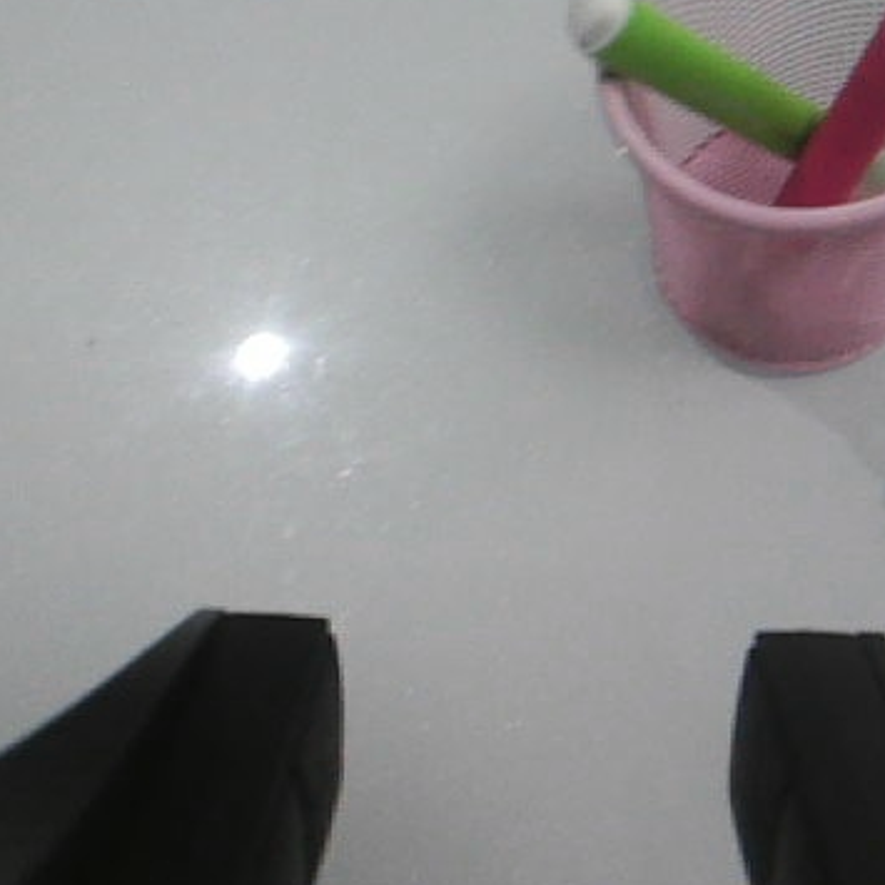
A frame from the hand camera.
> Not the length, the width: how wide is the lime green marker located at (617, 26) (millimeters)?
about 15 millimeters
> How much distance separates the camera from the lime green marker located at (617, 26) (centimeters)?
about 25 centimeters
